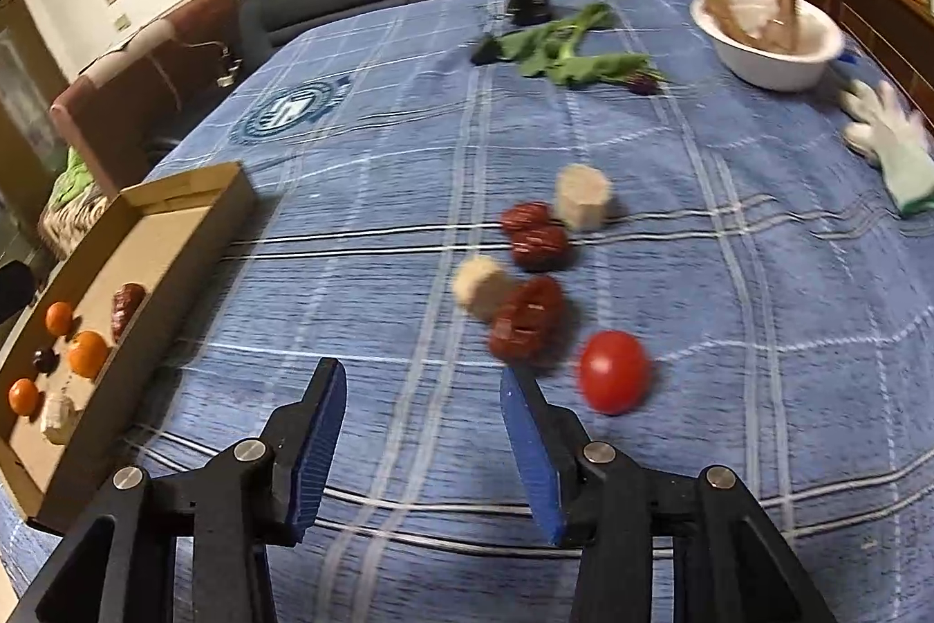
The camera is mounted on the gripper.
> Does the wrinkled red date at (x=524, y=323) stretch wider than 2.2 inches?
no
